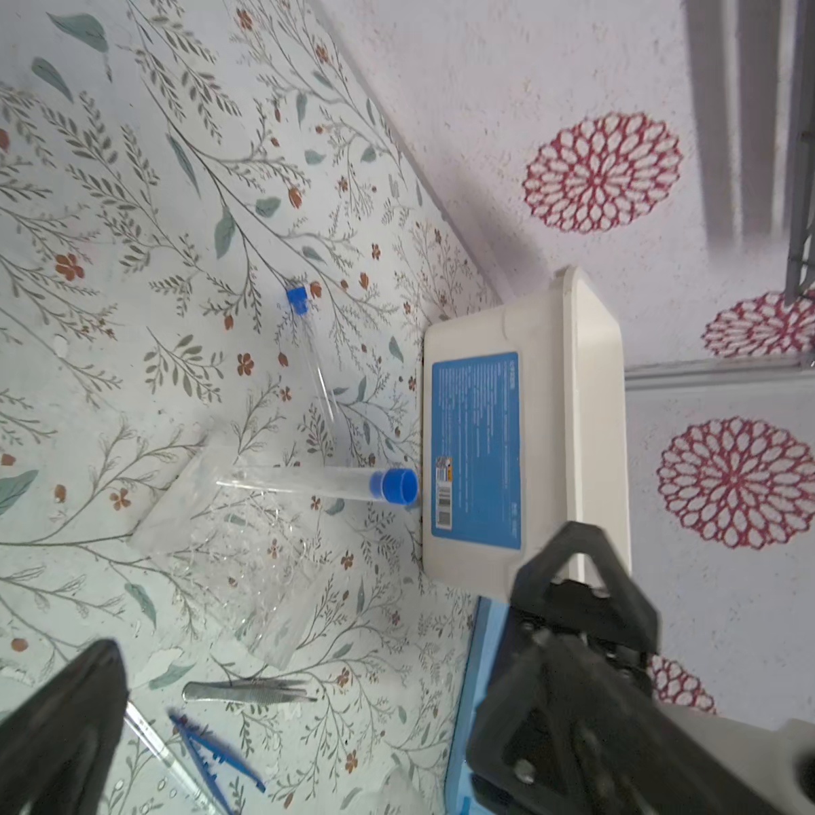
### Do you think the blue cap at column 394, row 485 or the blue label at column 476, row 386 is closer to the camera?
The blue cap

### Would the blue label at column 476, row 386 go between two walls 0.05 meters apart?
No

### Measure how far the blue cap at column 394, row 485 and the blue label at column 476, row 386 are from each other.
0.306 meters

